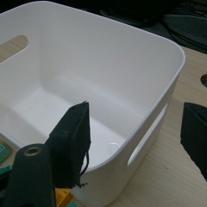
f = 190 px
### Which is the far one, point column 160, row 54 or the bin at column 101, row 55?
The bin at column 101, row 55.

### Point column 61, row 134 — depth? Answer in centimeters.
7.1 cm.

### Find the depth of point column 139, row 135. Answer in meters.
0.150 m.

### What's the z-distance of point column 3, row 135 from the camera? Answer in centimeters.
14.4 cm.

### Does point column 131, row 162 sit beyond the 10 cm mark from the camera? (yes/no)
Yes.

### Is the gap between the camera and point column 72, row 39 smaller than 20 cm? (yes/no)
No.

